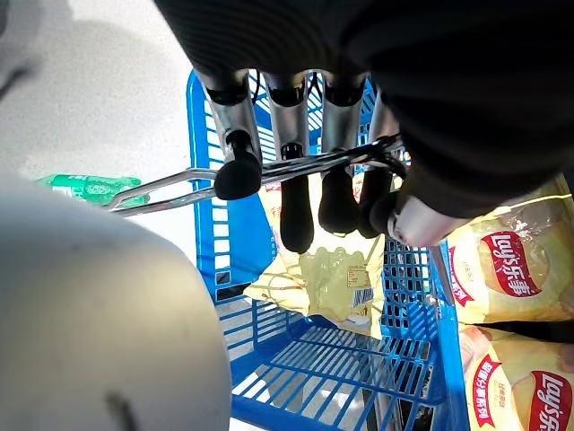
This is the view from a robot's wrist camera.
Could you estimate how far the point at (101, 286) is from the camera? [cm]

10.8cm

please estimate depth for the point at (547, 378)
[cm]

36.5cm

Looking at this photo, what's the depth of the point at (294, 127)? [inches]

5.2in

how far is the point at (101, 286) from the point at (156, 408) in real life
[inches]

2.0in

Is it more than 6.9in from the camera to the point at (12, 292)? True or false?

false

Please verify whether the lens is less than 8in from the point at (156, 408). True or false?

true

